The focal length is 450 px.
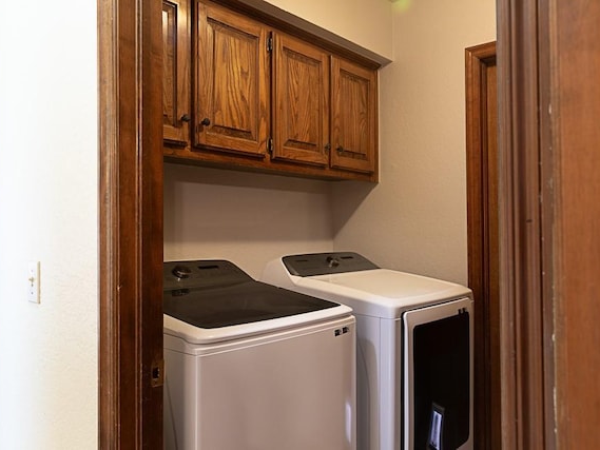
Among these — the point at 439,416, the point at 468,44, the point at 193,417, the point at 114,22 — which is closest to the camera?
the point at 114,22

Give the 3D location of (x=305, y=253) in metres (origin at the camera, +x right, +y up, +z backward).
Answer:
(0.03, -0.16, -2.53)

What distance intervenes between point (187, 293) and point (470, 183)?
4.63 ft

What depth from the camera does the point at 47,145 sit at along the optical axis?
110 cm

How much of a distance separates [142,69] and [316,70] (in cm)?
135

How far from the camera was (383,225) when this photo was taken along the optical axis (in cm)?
249

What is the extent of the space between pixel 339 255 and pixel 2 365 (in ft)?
5.03

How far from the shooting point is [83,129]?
0.99m

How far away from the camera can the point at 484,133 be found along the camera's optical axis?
2177 mm

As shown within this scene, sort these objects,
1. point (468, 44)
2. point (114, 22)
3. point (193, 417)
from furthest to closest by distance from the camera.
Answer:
1. point (468, 44)
2. point (193, 417)
3. point (114, 22)

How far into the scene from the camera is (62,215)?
1054mm

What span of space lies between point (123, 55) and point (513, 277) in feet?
2.75

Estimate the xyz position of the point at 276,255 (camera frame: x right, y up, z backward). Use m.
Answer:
(-0.12, -0.16, -2.40)

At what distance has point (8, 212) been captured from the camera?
1.27 meters

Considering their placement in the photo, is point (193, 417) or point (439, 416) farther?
point (439, 416)

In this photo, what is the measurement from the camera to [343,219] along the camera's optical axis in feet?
8.76

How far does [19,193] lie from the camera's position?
122 centimetres

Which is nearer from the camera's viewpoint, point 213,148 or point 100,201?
point 100,201

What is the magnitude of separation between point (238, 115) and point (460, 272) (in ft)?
4.21

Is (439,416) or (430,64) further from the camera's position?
(430,64)

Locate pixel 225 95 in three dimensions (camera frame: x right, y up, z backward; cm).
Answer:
(-30, 52, -179)

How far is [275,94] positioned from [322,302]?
949 mm

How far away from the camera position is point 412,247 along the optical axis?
2365 mm
